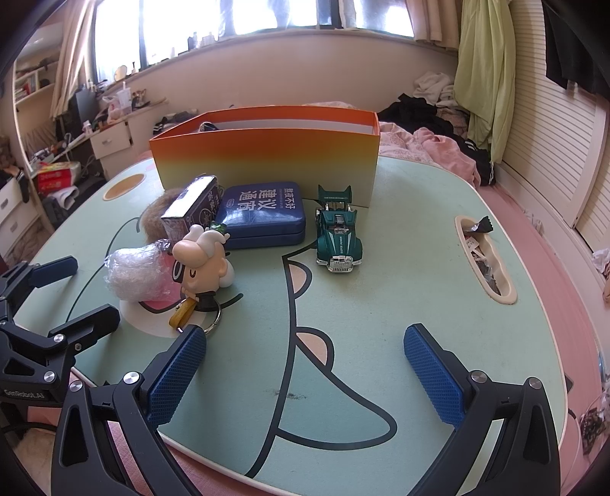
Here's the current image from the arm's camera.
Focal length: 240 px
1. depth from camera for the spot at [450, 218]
Maybe 7.7 in.
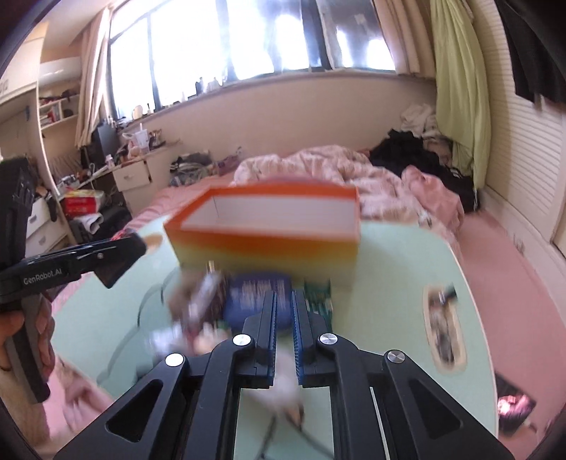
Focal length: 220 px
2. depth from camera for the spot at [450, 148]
Maybe 32.3 in.
